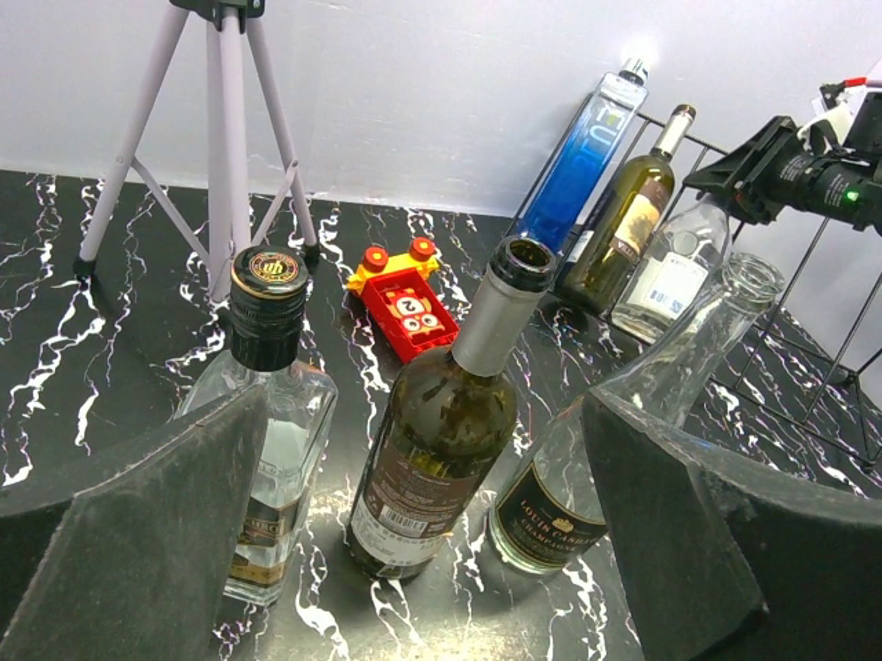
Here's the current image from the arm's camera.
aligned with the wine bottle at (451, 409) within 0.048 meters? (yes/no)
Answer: no
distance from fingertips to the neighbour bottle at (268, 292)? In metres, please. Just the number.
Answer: 0.09
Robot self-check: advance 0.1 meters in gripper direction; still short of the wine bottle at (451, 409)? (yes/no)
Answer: no
